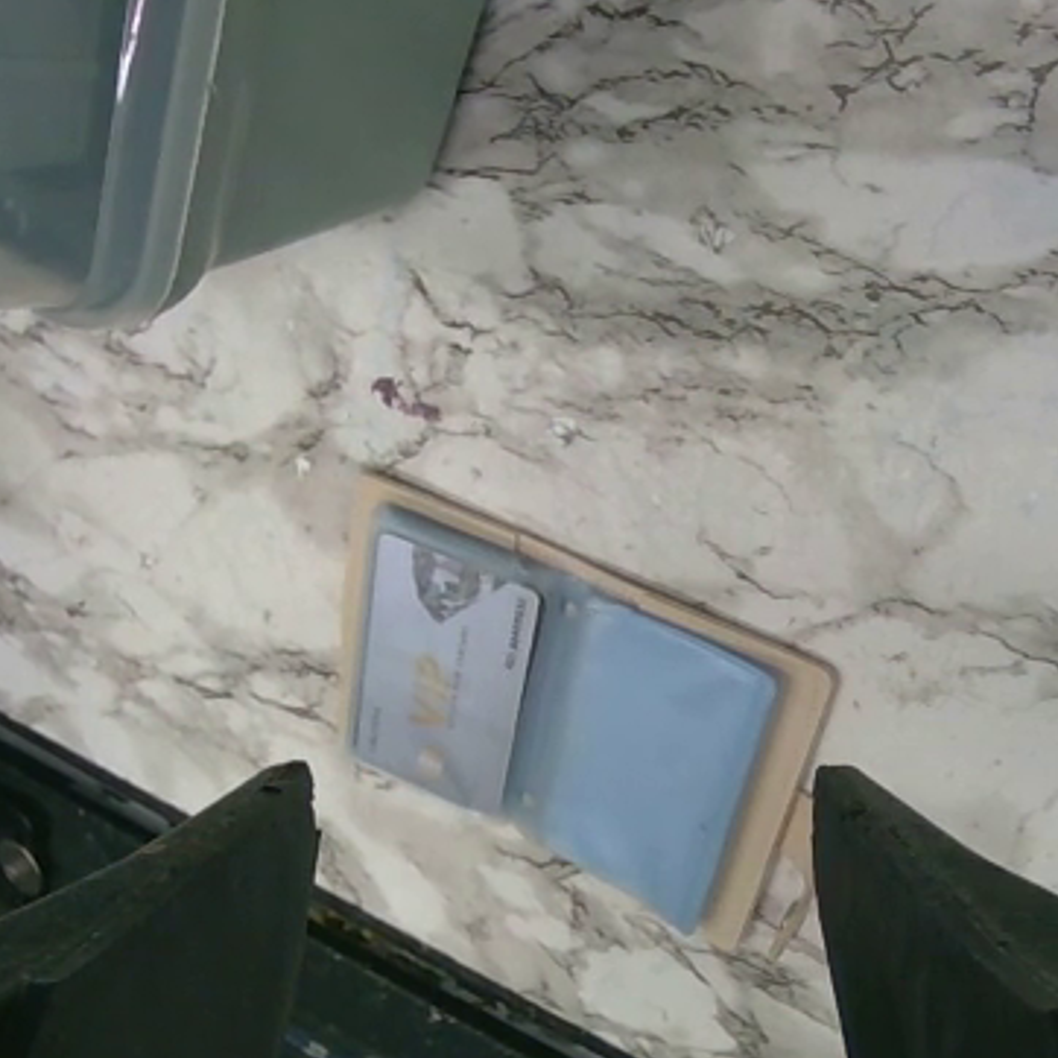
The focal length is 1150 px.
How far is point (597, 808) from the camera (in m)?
0.355
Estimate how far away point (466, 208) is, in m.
0.308
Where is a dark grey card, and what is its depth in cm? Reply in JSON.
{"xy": [442, 661], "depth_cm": 35.4}
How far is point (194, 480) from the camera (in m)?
0.400
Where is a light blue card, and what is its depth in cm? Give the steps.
Pixel: (656, 761)
Opposite edges: (526, 721), (741, 797)
Apparent size = √((741 − 526)² + (797 − 721)²) = 228 px
Real size ≈ 7.1 cm
Depth = focal length × real size / apparent size = 1150 × 7.1 / 228 = 35.8 cm
